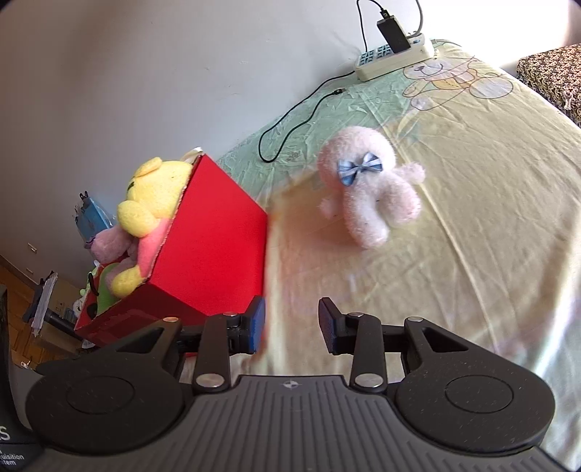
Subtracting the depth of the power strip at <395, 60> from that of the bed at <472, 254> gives -22.7 centimeters.
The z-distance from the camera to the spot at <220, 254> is 27.1 centimeters.
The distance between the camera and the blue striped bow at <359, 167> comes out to 23.5 centimeters.
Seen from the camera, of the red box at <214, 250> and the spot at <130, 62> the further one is the spot at <130, 62>.
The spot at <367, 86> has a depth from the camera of 44.7 centimeters.
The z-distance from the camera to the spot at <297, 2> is 42.7 centimeters.
